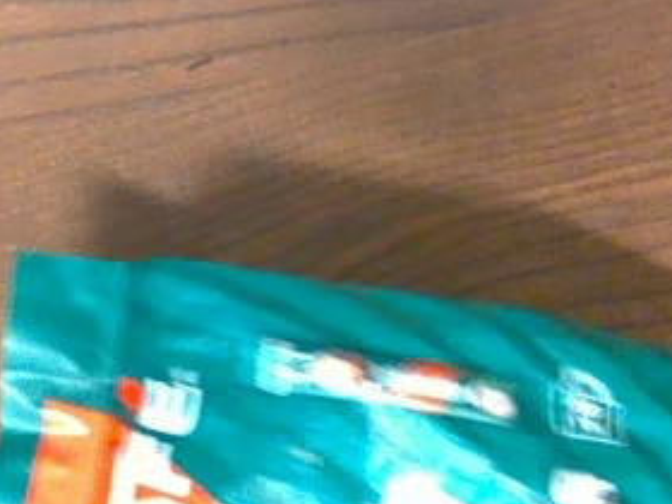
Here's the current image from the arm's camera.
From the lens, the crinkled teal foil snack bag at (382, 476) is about 22.3 cm away.
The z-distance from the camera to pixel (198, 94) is 30.9 cm.
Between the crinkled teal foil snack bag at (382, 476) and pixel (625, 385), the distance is 7.6 cm.
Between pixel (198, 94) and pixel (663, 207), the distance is 17.4 cm.
